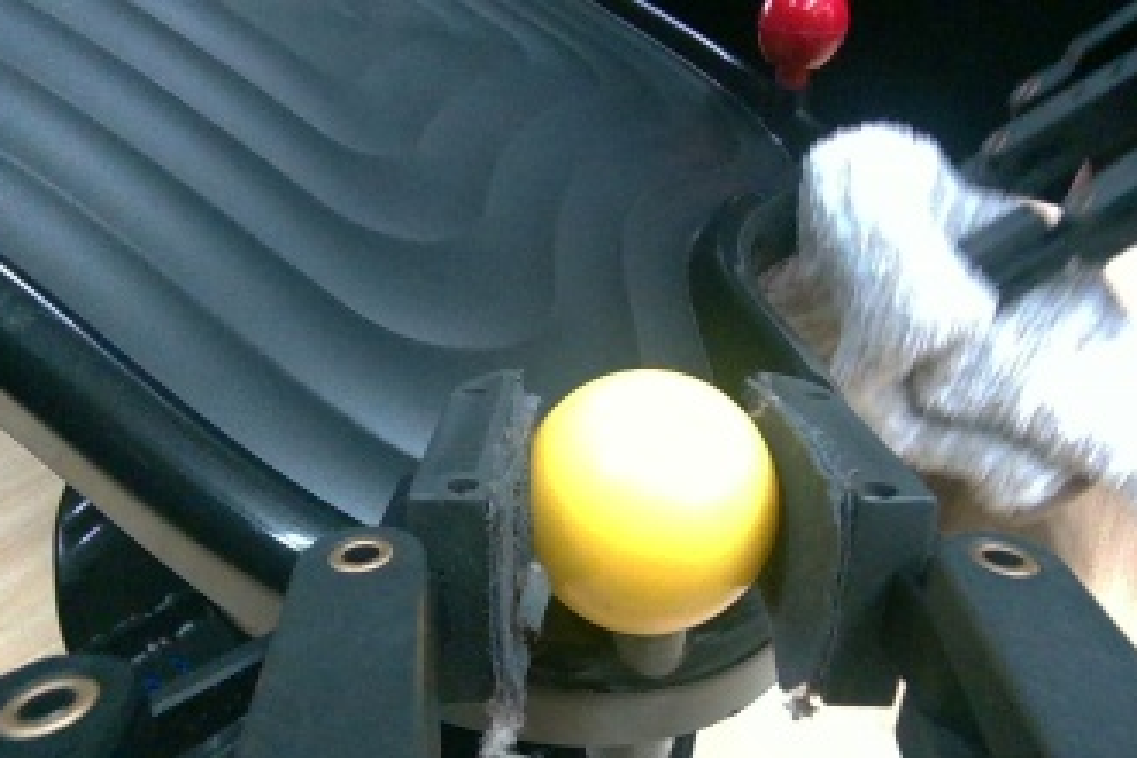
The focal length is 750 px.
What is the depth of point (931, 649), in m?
0.068
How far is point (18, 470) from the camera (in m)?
0.288
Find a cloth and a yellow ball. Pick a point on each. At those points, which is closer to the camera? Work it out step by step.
Cloth: at (1011, 394), depth ≈ 20.2 cm
Yellow ball: at (652, 477), depth ≈ 8.5 cm
Depths: 8.5 < 20.2
Closer: yellow ball
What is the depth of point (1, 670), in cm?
22.1
